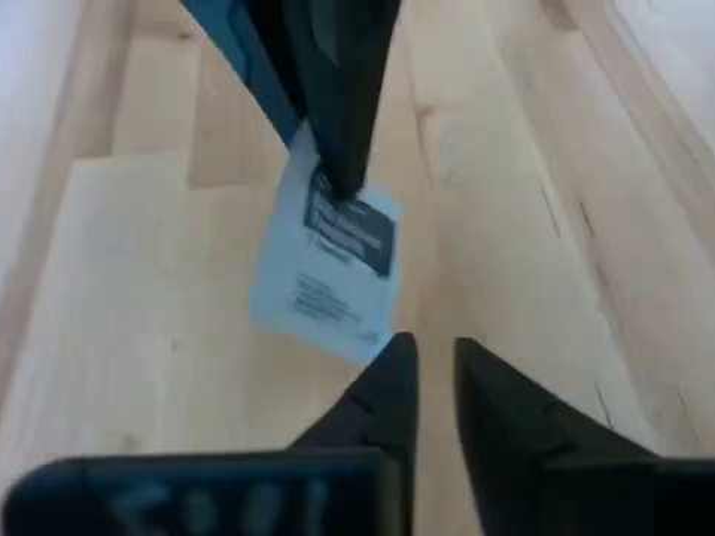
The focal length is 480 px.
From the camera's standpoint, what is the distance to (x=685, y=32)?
223 millimetres

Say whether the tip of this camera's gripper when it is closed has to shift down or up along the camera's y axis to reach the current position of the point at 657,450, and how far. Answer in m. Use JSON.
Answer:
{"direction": "down", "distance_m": 0.030}

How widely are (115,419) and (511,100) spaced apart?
18.4cm

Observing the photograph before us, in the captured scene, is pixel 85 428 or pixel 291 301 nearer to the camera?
pixel 291 301

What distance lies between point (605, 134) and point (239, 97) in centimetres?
15.1

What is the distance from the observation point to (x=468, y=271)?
0.513 feet

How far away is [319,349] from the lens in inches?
5.68

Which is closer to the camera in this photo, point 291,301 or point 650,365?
point 291,301

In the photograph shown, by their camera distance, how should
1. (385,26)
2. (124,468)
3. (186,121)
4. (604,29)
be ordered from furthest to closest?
(604,29) → (186,121) → (385,26) → (124,468)

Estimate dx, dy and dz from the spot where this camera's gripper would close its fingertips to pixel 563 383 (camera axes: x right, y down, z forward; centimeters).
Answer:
(4.1, 1.4, 2.7)

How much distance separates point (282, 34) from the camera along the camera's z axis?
0.394ft

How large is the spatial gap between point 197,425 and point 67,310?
58 mm

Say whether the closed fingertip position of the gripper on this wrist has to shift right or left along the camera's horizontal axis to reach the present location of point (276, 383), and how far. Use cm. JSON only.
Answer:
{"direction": "left", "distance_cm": 4.2}

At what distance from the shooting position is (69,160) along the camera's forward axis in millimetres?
188

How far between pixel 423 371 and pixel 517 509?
0.074 metres

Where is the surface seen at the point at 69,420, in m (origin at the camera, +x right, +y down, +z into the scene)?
(-0.078, 0.042, 0.137)

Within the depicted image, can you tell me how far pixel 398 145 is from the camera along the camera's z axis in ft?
0.615

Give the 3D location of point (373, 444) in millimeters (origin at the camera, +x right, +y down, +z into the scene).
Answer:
(2, 22, 61)

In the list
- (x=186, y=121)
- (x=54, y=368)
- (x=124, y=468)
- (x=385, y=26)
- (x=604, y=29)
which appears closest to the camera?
(x=124, y=468)

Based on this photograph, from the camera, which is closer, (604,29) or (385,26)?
(385,26)

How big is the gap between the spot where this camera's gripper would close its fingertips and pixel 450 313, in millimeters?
42

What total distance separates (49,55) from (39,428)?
0.168 m

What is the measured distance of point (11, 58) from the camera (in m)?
0.221

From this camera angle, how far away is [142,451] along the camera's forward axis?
5.17 inches

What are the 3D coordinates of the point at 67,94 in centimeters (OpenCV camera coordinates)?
(-11.9, -7.1, 20.8)

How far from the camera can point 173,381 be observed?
0.141 m

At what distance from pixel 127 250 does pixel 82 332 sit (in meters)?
0.030
